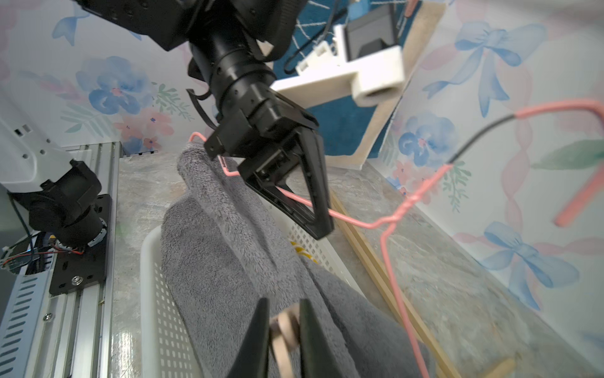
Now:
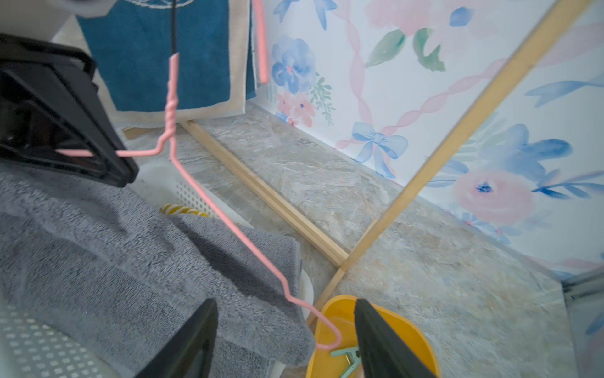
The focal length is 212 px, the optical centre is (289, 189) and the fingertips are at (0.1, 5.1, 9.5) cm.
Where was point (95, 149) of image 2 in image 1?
[316, 202]
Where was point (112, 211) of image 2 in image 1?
[263, 236]
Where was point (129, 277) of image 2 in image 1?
[255, 301]
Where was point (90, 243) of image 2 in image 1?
[251, 265]
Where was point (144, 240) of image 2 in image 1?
[289, 282]
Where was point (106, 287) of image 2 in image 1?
[236, 301]
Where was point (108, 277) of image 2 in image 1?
[239, 292]
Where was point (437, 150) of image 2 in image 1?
out of view
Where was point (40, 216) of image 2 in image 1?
[226, 225]
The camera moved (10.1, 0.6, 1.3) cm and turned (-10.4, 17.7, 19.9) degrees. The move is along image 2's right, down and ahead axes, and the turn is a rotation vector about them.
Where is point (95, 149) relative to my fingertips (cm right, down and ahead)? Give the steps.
Same point in image 1: (316, 202)
Lens distortion: small
Without the rotation = (316, 202) rotated by (10.4, -17.7, -19.9) degrees = (247, 165)
Parallax in x = 247 - 95 = 152 px
Pixels from centre = 247 - 289 = -42 px
Depth = (focal length * move right - pixels from centre * move ahead) / parallax = (212 * 10.1 - (-42) * 1.3) / 152 = (2141.2 - (-54.6)) / 152 = 2195.8 / 152 = 14.4 cm
Right of the camera ≈ -13.2 cm
Down from the camera ≈ -2.5 cm
Offset = (right, down, depth) - fingertips = (-13.2, -2.5, 14.4) - (0.1, 5.1, 9.5) = (-13.3, -7.6, 4.9) cm
Is that point where the fingertips would close? no
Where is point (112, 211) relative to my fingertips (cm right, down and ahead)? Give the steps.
Same point in image 1: (263, 236)
Lens distortion: small
Without the rotation = (263, 236) rotated by (10.4, -17.7, -19.9) degrees = (207, 217)
Parallax in x = 207 - 112 = 95 px
Pixels from centre = 207 - 289 = -82 px
Depth = (focal length * move right - pixels from centre * move ahead) / parallax = (212 * 10.1 - (-82) * 1.3) / 95 = (2141.2 - (-106.6)) / 95 = 2247.8 / 95 = 23.7 cm
Right of the camera = (x - centre x) * depth / focal length = (112 - 289) * 23.7 / 212 = -19.8 cm
Down from the camera = (y - centre y) * depth / focal length = (211 - 189) * 23.7 / 212 = 2.5 cm
Offset = (right, down, depth) - fingertips = (-19.8, 2.5, 23.7) - (0.1, 5.1, 9.5) = (-19.9, -2.6, 14.2) cm
Is that point where the fingertips would close? no
